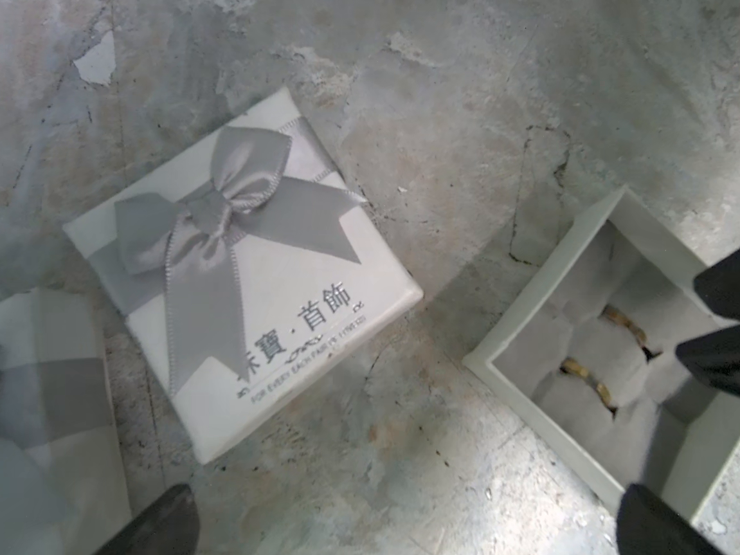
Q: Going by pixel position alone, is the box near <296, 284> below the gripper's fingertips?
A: no
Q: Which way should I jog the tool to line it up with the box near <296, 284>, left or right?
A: left
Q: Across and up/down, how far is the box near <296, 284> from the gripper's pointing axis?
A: 1.2 in left, then 1.0 in up
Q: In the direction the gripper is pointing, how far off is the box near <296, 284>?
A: 1.6 in
